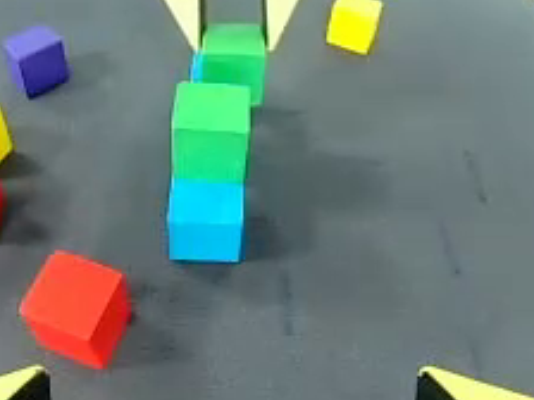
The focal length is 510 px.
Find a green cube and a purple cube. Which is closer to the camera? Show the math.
Green cube: pixel (213, 115), depth ≈ 19.2 cm
Purple cube: pixel (36, 55), depth ≈ 26.8 cm
Compare the depths: 19.2 < 26.8
Closer to the camera: green cube
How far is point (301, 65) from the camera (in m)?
0.32
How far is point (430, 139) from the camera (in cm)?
28.5
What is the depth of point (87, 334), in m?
0.16
